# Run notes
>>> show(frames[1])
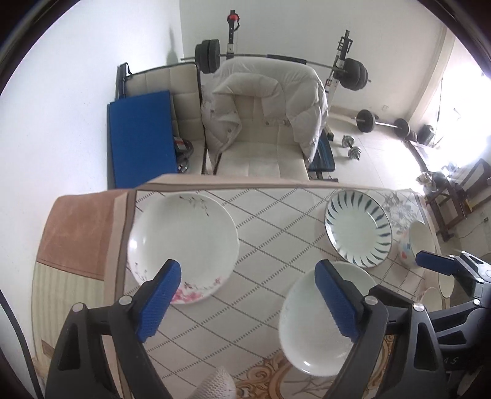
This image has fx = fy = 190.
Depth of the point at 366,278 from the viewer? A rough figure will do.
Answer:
Estimated at 28 cm.
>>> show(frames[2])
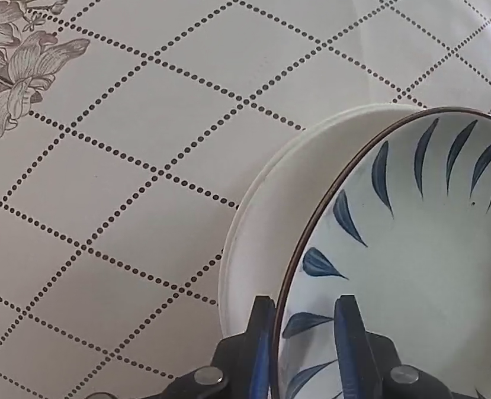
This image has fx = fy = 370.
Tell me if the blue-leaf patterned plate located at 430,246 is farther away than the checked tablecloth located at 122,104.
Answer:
Nope
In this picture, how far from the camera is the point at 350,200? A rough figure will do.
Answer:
Depth: 13 cm.
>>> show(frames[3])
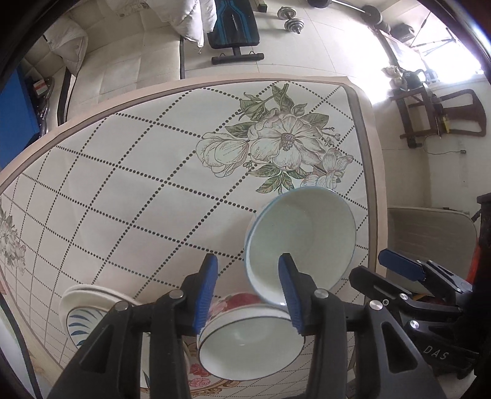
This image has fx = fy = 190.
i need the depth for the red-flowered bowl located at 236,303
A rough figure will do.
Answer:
Its depth is about 17 cm.
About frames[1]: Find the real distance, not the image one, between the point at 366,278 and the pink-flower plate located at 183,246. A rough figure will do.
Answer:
About 36 cm.
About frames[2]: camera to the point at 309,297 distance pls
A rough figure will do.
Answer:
It's 12 cm away.
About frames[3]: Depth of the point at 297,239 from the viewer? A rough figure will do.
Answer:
The camera is 20 cm from the point at 297,239.
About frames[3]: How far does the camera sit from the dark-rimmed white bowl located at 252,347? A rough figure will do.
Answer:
The camera is 19 cm from the dark-rimmed white bowl located at 252,347.
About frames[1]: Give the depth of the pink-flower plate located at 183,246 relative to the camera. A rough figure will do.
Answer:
Roughly 35 cm.
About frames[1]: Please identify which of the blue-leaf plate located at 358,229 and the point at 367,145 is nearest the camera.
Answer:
The blue-leaf plate located at 358,229, I think.
